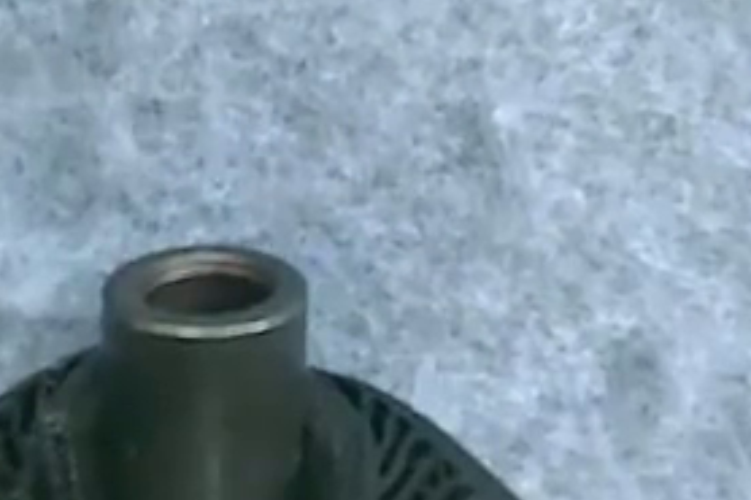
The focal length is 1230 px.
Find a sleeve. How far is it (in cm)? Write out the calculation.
Pixel: (198, 431)
Opposite edges: (68, 456), (312, 456)
Span in the image = 312 - 68 = 244 px
Physical span ~ 2.2 cm
Depth = focal length * physical span / span in the image = 1230 * 2.2 / 244 = 11.1 cm
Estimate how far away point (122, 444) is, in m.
0.109
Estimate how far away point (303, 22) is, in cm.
13.3
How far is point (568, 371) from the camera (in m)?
0.133
